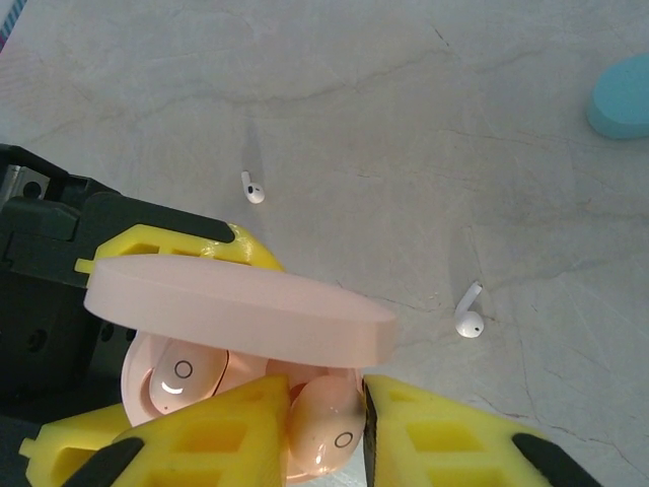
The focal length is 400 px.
Q: Please tell me the depth of the spot at pixel 383,74 as seen from the camera. I need it in metres.
A: 0.293 m.
Q: Give the depth of the spot at pixel 235,216 relative to the camera. I need it in metres.
A: 0.316 m.
Q: What's the front-to-back distance from the spot at pixel 465,408 to the spot at pixel 418,39, relative to the camera in metres?
A: 0.217 m.
Q: camera to the spot at pixel 168,398 distance pls
I need it in metres.
A: 0.090 m.
Q: Guess how far the spot at pixel 236,443 is from the lens. I need it in metres.
A: 0.070 m.
Q: Given 0.5 m, is the spot at pixel 444,195 nearer the camera than that? Yes or no?
A: Yes.
